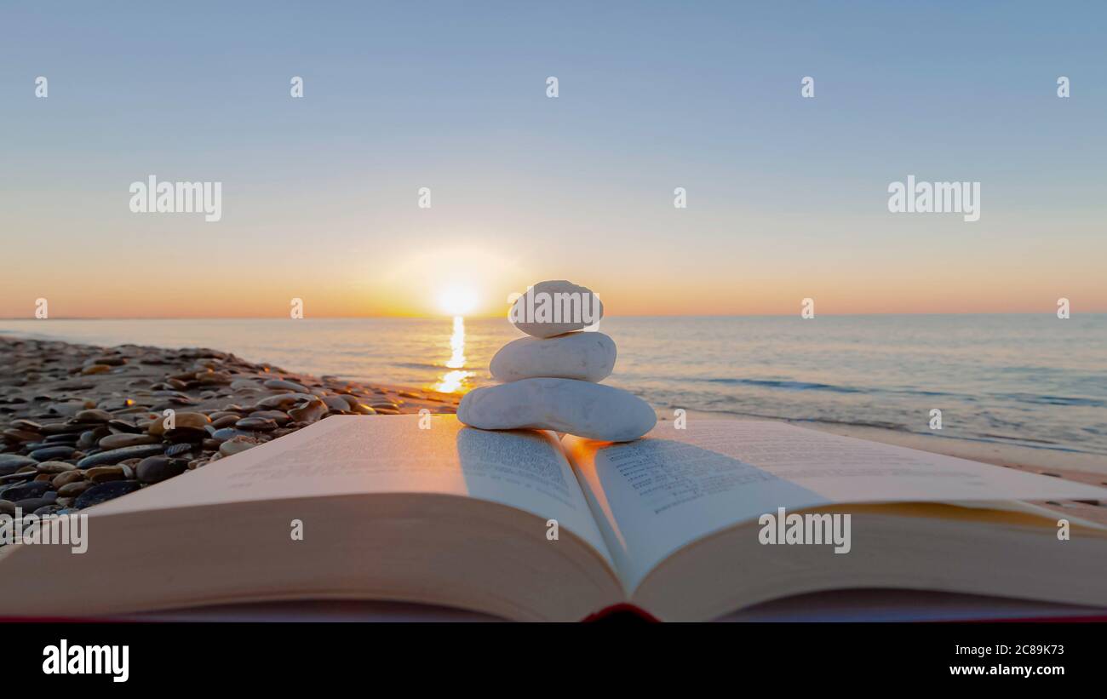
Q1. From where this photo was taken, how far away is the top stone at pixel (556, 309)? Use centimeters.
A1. ~22.8 cm

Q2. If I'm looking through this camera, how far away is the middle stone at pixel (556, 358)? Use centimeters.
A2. ~22.2 cm

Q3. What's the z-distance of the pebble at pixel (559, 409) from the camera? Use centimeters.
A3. ~20.1 cm

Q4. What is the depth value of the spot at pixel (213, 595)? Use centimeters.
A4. ~12.3 cm

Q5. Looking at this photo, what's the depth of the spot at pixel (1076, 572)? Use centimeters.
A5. ~12.9 cm

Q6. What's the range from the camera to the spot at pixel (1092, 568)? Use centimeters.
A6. ~12.9 cm

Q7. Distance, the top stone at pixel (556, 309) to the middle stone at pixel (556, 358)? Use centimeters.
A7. ~1.6 cm

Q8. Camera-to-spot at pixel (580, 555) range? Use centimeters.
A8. ~12.1 cm

